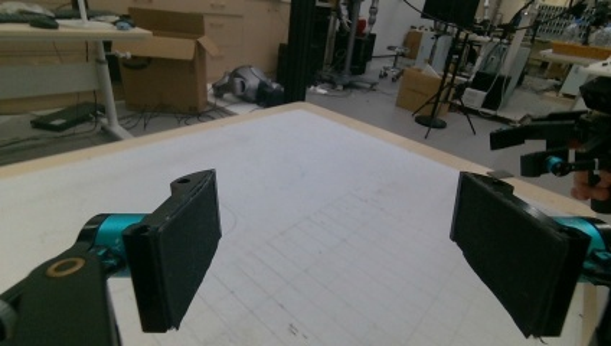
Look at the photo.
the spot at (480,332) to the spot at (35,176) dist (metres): 0.465
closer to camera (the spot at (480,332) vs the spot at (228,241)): spot at (480,332)
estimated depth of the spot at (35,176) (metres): 0.347
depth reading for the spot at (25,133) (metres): 1.774
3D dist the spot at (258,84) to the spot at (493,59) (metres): 2.354
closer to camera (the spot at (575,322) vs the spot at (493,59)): spot at (575,322)
